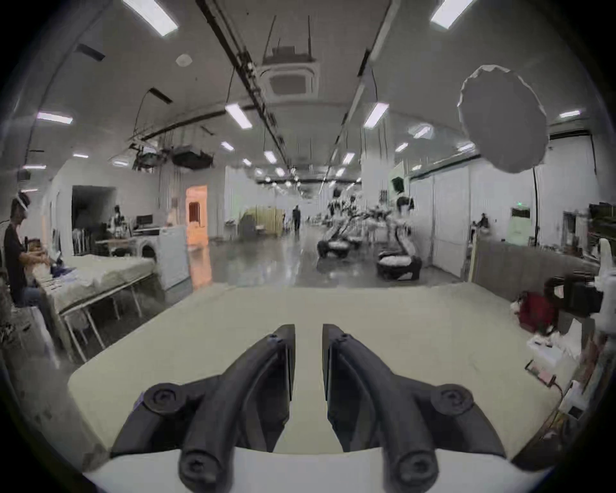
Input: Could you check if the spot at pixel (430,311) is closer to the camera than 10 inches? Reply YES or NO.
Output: NO
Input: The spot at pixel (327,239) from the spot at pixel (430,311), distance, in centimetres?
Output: 331.3 centimetres
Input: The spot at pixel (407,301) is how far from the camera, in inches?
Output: About 35.3 inches from the camera.
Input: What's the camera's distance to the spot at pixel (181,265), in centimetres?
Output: 231.0 centimetres, roughly.
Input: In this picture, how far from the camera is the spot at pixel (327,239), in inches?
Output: Depth: 158.5 inches.
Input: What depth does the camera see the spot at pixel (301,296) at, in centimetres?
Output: Estimated at 102.5 centimetres.
